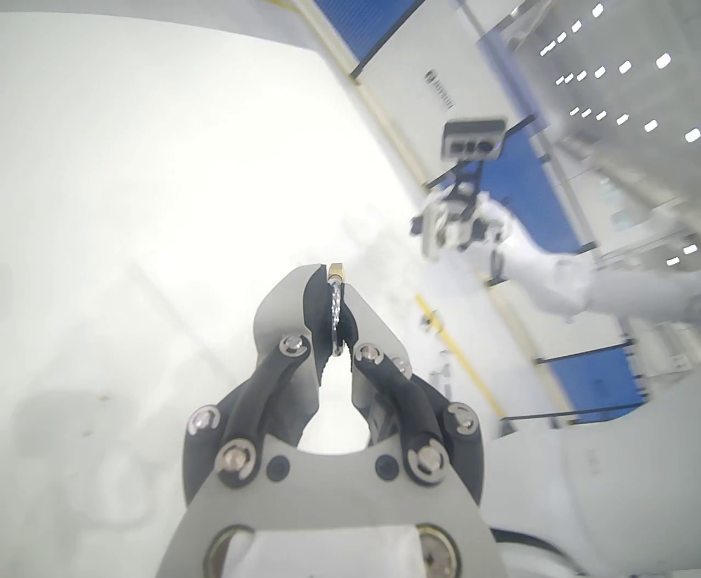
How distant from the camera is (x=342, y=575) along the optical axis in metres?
0.04

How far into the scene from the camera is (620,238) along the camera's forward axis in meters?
3.25

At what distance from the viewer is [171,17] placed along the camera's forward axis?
51.06 inches

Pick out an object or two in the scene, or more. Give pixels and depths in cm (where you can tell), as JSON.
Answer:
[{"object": "silver shackle", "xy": [334, 312], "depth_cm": 11.3}, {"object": "lock", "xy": [337, 270]}]

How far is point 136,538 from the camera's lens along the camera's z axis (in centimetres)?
16.1

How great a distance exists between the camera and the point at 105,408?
0.18 m

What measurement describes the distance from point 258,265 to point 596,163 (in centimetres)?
524.7

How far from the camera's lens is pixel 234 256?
0.943 feet

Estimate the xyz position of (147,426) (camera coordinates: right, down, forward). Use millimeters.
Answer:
(-145, 104, 189)

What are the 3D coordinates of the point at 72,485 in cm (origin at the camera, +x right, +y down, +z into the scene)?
(-17.3, 12.7, 15.0)

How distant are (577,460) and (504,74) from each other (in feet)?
9.51

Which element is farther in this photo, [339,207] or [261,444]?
[339,207]

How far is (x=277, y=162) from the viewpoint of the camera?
1.280 ft

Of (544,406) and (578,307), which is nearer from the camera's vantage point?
(578,307)

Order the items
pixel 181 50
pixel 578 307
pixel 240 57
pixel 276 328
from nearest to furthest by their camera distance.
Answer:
pixel 276 328 → pixel 181 50 → pixel 240 57 → pixel 578 307

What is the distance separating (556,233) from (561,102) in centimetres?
233.1

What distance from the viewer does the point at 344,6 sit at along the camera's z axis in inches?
88.04

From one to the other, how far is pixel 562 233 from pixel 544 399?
6.851 ft
